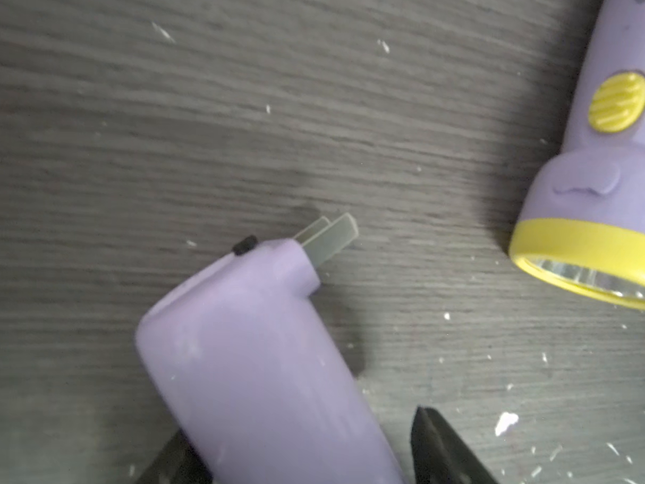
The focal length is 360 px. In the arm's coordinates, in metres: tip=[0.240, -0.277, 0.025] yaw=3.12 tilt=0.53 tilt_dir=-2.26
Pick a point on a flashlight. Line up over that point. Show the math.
Flashlight: pixel (622, 211)
Where the gripper would land: (308, 430)
Offset right in the image ≈ 0.072 m
Offset up in the image ≈ 0.055 m
Image right, in the arm's axes = (cos(yaw), sin(yaw)) = (cos(3.12), sin(3.12)) = (-1.000, 0.022)
Image up, in the arm's axes = (-sin(yaw), cos(yaw)) = (-0.022, -1.000)
Move = offset right × image right + offset up × image up = 0.072 × (-1.000, 0.022) + 0.055 × (-0.022, -1.000) = (-0.073, -0.053) m
Goal = tip + move = (0.240, -0.277) + (-0.073, -0.053) = (0.167, -0.330) m
Length of the move = √((-0.073)² + (-0.053)²) = 0.090 m
Lined up already (within 0.02 m)? 0.090 ≥ 0.02, so no
